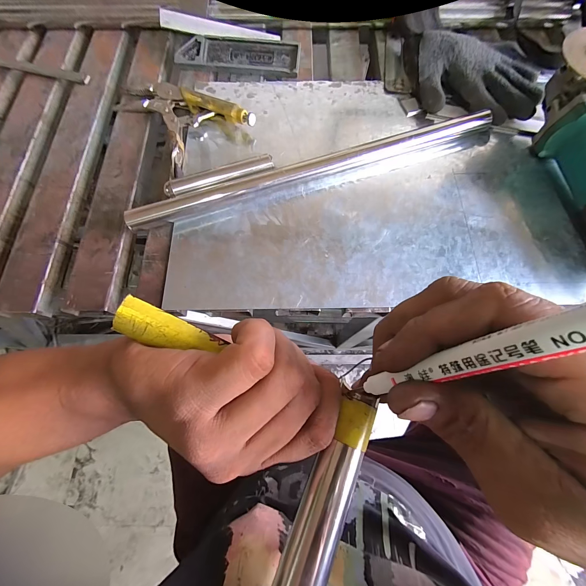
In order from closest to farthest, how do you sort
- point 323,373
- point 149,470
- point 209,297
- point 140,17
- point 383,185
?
1. point 323,373
2. point 209,297
3. point 383,185
4. point 140,17
5. point 149,470

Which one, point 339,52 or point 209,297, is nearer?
point 209,297

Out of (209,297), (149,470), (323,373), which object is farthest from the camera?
(149,470)

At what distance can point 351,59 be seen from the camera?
404mm

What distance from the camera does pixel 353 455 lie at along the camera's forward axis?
0.493 ft

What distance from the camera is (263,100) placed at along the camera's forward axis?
37.5 cm

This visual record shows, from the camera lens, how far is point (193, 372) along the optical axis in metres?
0.12

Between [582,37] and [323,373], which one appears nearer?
[323,373]

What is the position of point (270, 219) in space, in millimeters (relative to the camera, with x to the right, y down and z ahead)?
(-27, -87, 315)

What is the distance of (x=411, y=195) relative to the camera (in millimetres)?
326

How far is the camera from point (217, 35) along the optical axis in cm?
38.8

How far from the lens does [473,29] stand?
427mm

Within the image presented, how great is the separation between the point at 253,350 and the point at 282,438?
0.05 meters

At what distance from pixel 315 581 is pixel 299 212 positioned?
11.93 inches

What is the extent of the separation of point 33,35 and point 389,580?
844mm

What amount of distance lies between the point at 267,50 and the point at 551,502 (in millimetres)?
534

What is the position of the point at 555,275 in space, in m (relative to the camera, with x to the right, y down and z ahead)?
(0.291, -0.019, 0.294)

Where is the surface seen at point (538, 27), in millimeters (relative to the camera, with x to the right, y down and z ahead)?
(392, -424, 425)

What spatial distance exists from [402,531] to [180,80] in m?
0.65

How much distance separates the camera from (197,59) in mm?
387

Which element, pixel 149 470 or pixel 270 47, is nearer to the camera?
pixel 270 47

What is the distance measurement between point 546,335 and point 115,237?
0.37 metres

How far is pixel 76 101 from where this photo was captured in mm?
371
